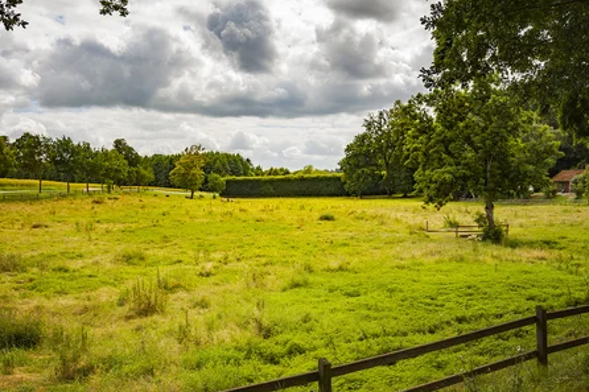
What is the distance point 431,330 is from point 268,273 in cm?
909

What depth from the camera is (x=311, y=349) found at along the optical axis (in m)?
11.8

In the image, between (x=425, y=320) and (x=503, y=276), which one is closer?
(x=425, y=320)

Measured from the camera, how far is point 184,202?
5963cm

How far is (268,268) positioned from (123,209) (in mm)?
31270

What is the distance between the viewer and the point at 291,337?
12528 mm

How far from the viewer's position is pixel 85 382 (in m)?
9.91

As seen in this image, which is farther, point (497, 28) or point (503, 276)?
point (503, 276)

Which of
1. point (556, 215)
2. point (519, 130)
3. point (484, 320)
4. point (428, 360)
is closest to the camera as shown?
point (428, 360)

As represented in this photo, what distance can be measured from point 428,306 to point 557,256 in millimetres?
11816

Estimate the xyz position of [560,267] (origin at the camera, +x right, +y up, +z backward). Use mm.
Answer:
(12020, -3241, -20740)

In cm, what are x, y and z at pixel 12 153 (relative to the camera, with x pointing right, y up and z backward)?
(-3847, 573, -6026)

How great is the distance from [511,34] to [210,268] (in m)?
15.9

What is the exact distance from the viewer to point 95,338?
12540mm

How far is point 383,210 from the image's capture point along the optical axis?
55651 millimetres

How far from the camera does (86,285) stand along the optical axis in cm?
1855

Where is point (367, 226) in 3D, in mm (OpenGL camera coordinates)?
(6307, -2650, -39134)

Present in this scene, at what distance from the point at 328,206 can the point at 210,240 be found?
3390 centimetres

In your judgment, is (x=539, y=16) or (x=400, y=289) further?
(x=400, y=289)

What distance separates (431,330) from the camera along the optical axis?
42.5ft

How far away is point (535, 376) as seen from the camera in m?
8.36

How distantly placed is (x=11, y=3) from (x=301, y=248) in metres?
20.6

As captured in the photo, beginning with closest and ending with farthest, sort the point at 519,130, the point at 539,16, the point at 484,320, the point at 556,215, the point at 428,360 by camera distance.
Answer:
the point at 539,16
the point at 428,360
the point at 484,320
the point at 519,130
the point at 556,215
